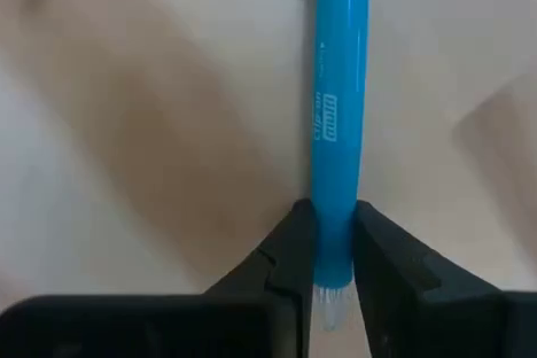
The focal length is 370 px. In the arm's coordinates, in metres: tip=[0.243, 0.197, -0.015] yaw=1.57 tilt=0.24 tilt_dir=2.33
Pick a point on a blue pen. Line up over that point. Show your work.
Blue pen: pixel (335, 21)
Where the gripper would land: (327, 215)
Error right in the picture ≈ -0.002 m
Error up in the picture ≈ 0.053 m
Picture right, in the arm's axes = (cos(yaw), sin(yaw)) = (cos(1.57), sin(1.57)) = (0.001, 1.000)
Picture up, in the arm's axes = (-sin(yaw), cos(yaw)) = (-1.000, 0.001)
Move = error right × picture right + error up × picture up = -0.002 × (0.001, 1.000) + 0.053 × (-1.000, 0.001) = (-0.053, -0.002) m
Target = tip + move = (0.243, 0.197) + (-0.053, -0.002) = (0.190, 0.195) m
Distance to move = √((-0.053)² + (-0.002)²) = 0.053 m
Lined up before moving (within 0.02 m)? 0.053 ≥ 0.02, so no
